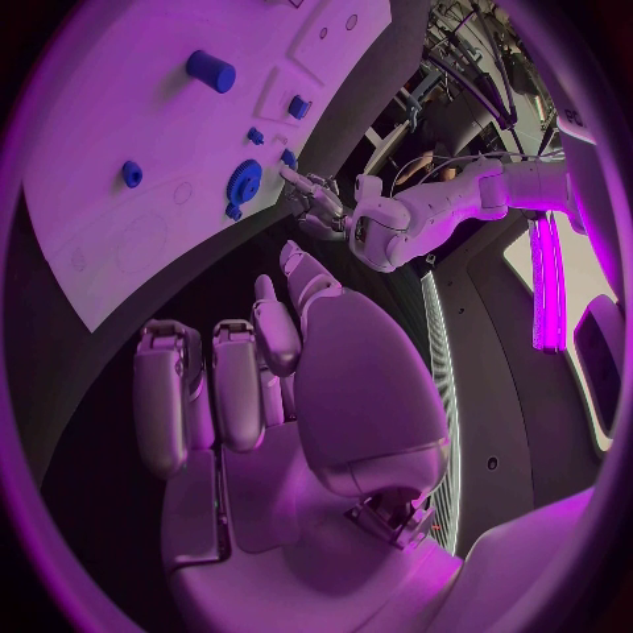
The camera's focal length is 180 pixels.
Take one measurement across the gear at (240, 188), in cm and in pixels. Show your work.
True span: about 7.6 cm
Opposite edges: (225, 211), (258, 163)
Span in the image = sqrt((258 - 225)^2 + (211 - 163)^2) = 58 px
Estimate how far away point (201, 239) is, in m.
0.227
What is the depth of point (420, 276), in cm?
264.4
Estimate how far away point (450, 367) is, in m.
1.435
